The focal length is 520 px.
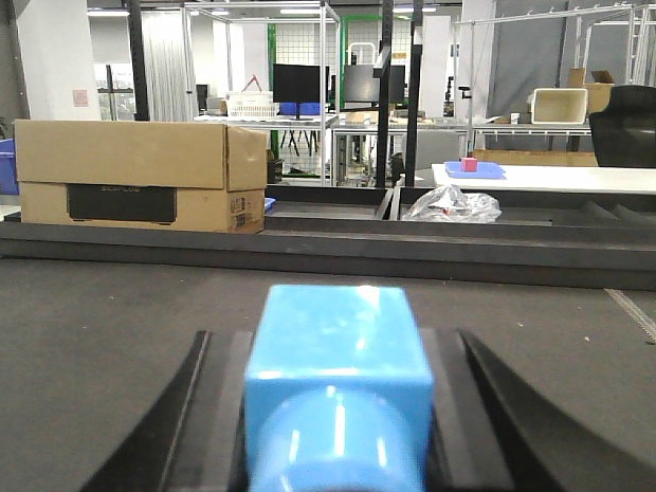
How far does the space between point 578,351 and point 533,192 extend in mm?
1204

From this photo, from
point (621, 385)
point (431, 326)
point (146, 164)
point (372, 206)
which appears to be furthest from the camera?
point (372, 206)

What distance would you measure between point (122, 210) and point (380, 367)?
1.09 m

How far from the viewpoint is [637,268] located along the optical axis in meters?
0.93

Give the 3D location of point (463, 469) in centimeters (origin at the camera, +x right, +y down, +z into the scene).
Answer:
(2.0, 3.3, 7.9)

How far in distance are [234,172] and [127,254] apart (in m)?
0.28

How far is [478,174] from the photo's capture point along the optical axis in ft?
7.08

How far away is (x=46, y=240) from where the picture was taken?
1.10m

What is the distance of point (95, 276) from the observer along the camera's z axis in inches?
40.58

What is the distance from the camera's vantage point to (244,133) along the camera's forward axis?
3.604ft

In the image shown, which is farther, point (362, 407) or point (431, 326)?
point (431, 326)

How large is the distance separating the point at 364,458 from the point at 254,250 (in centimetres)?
97.9

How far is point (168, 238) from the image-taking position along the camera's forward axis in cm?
105.6

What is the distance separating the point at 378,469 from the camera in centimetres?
7.1

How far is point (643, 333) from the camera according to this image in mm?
788

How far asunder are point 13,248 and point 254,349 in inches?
48.32

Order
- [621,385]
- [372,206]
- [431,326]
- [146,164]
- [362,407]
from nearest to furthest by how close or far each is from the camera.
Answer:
[362,407]
[621,385]
[431,326]
[146,164]
[372,206]

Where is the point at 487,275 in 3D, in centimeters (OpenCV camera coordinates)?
(29.7, 5.5, 97.8)

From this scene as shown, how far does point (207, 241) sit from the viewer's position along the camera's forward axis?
1.05m

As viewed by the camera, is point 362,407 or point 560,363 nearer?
point 362,407

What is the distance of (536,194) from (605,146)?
3.173 feet

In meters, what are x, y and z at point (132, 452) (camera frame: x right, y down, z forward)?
(-0.029, 0.031, 0.080)

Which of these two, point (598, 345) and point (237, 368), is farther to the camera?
point (598, 345)
